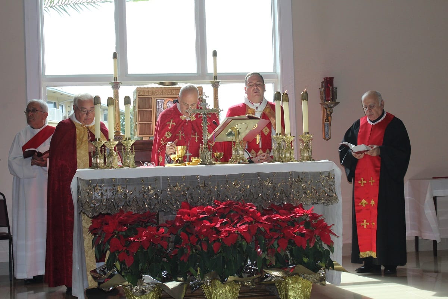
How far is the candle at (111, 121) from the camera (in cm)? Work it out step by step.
Endpoints: (110, 97), (110, 140)
Actual span ≈ 34.1 cm
Apparent span = 140 - 97 = 43 px
Focal length ≈ 490 px
Depth = focal length × actual span / apparent span = 490 × 34.1 / 43 = 388.6 cm
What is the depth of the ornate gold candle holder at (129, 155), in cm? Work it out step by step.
Endpoints: (127, 139), (128, 167)
Actual span ≈ 22.2 cm
Apparent span = √((128 - 127)² + (167 - 139)²) = 28 px
Depth = focal length × actual span / apparent span = 490 × 22.2 / 28 = 388.5 cm
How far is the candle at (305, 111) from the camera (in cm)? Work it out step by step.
Endpoints: (304, 90), (305, 133)
Actual span ≈ 35.9 cm
Apparent span = √((305 - 304)² + (133 - 90)²) = 43 px
Depth = focal length × actual span / apparent span = 490 × 35.9 / 43 = 409.1 cm
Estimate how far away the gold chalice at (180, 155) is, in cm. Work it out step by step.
Endpoints: (181, 145), (181, 163)
Actual span ≈ 15.2 cm
Apparent span = 163 - 145 = 18 px
Depth = focal length × actual span / apparent span = 490 × 15.2 / 18 = 413.8 cm
